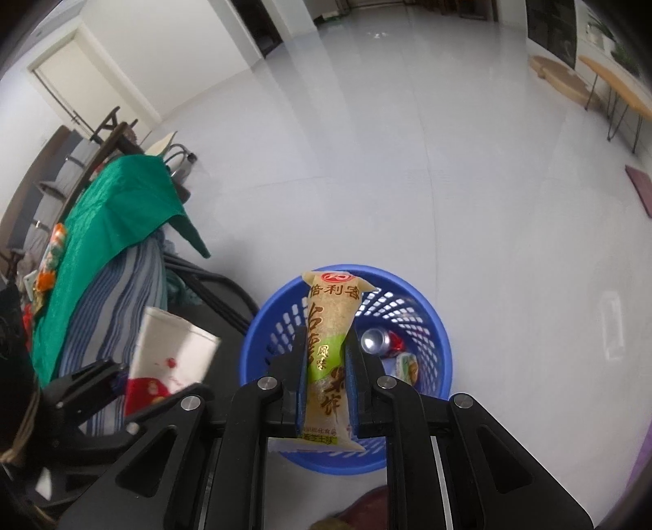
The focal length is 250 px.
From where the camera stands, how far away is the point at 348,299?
0.12 metres

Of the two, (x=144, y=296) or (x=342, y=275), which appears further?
(x=144, y=296)

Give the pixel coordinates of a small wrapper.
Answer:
[408, 367]

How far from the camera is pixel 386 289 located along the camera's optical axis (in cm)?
30.7

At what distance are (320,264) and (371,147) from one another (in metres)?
0.45

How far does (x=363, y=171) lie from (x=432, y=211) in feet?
0.82

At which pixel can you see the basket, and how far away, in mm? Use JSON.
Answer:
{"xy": [446, 358], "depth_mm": 232}

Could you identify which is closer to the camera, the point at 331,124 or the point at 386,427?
the point at 386,427

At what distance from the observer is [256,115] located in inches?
45.47

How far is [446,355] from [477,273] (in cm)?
33.9

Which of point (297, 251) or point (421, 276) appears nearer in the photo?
point (421, 276)

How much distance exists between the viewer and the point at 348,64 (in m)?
1.19

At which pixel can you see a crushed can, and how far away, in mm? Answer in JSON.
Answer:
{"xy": [375, 340], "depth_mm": 420}

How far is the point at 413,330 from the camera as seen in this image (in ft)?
1.19

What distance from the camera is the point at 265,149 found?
0.95m

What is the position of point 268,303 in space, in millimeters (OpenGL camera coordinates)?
(-72, -43, -322)

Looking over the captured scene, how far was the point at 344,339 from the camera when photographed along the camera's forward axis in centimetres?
10.8

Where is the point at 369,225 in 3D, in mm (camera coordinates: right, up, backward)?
(116, 114, -626)

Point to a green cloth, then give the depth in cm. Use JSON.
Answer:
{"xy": [122, 211], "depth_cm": 21.0}

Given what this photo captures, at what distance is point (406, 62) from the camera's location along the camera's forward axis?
3.360 ft

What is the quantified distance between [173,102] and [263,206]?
257.1 centimetres
